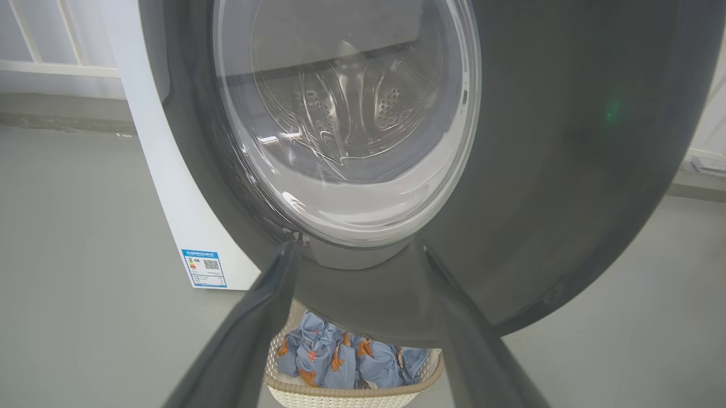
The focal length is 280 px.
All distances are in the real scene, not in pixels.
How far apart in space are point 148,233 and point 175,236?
31.0 cm

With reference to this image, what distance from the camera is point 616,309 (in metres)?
0.705

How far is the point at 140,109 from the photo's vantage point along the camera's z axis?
0.375m

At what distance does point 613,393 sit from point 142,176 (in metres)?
1.381

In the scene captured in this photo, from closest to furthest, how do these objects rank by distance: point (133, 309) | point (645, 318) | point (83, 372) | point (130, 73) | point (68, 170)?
point (130, 73)
point (83, 372)
point (133, 309)
point (645, 318)
point (68, 170)

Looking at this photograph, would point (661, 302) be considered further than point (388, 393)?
Yes

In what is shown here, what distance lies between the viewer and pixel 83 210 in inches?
29.90

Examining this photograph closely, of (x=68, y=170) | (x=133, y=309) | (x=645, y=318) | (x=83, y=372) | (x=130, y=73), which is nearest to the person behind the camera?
(x=130, y=73)

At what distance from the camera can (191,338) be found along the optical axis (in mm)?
519

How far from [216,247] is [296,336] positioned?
0.218 metres

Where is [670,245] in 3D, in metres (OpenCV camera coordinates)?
(1.155, 0.178, 0.987)

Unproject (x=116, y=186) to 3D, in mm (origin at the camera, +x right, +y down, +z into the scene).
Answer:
(-776, -36, 867)

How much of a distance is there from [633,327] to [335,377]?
749 mm

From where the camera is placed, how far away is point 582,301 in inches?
28.12

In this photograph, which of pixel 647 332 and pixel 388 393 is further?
pixel 647 332

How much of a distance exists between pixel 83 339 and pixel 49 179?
2.266ft

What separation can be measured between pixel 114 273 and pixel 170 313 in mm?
188

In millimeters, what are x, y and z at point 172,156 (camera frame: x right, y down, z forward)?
(-282, -62, 413)

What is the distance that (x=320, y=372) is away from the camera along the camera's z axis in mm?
441

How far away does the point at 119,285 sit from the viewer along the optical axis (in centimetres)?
58.5

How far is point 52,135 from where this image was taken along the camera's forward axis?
1.082 m

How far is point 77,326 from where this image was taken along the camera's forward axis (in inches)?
19.79

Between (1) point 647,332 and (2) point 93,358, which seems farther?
(1) point 647,332
